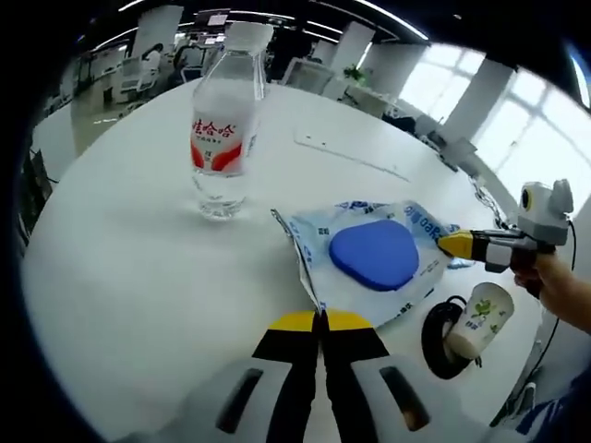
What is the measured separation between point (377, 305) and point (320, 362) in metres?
0.064

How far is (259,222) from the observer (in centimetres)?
20.0

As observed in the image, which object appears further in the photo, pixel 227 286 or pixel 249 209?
pixel 249 209

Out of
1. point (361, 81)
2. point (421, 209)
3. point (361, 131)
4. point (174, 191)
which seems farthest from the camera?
point (361, 81)

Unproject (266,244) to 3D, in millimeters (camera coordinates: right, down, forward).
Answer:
(-47, 16, 186)

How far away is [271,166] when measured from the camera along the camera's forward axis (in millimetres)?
269

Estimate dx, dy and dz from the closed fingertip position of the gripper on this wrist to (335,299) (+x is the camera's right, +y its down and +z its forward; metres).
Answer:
(0.018, 0.001, 0.008)

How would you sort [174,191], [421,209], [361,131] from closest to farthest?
1. [174,191]
2. [421,209]
3. [361,131]

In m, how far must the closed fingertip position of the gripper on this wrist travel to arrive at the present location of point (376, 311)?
0.053

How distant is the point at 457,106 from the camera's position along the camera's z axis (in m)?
1.943

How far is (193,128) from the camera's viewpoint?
0.351 ft

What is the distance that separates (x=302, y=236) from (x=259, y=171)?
150 mm

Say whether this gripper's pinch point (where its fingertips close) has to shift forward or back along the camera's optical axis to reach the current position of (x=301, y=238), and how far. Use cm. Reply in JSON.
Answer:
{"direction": "forward", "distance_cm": 2.3}

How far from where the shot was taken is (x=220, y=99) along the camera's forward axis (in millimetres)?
94

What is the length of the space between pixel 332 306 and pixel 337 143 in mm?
369

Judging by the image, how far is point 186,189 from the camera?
0.627ft

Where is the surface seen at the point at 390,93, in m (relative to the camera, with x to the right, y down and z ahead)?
(1.799, -3.178, 3.598)

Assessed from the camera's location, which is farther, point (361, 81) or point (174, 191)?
point (361, 81)

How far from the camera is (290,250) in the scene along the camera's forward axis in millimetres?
191

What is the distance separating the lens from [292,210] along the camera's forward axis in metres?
0.227

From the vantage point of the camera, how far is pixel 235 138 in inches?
4.64

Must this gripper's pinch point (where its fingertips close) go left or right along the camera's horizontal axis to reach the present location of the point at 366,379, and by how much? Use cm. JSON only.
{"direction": "right", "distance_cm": 2.0}

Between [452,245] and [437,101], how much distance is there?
147.82 inches

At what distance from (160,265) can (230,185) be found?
9.7 cm

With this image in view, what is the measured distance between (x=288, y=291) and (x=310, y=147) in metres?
0.280

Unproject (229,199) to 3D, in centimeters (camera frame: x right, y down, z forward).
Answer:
(-7.7, -2.5, 16.4)
